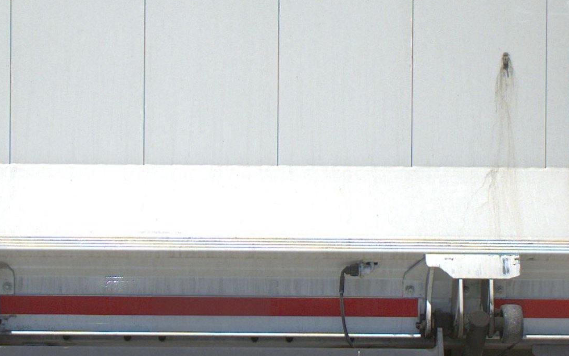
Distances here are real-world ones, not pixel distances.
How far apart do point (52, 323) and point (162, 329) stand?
11.2 inches

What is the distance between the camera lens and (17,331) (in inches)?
183

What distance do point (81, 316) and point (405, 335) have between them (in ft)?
2.75

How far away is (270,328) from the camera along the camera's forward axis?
462 cm

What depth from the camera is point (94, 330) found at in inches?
181

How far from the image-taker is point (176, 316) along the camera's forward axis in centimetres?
463

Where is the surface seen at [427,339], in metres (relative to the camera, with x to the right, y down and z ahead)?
(0.38, 0.42, 4.74)

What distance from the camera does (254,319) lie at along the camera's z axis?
4.43 meters

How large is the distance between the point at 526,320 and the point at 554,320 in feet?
0.24

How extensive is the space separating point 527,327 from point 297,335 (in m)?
0.60

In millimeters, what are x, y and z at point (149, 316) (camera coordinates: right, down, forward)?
(-350, 356, 4613)

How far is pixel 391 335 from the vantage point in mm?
4627

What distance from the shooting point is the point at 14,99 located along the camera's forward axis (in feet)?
15.8

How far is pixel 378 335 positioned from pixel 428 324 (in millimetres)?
147

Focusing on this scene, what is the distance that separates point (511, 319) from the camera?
4695 millimetres

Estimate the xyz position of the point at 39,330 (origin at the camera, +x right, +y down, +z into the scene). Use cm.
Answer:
(-63, 39, 460)

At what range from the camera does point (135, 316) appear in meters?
4.61

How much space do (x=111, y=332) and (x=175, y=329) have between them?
6.7 inches
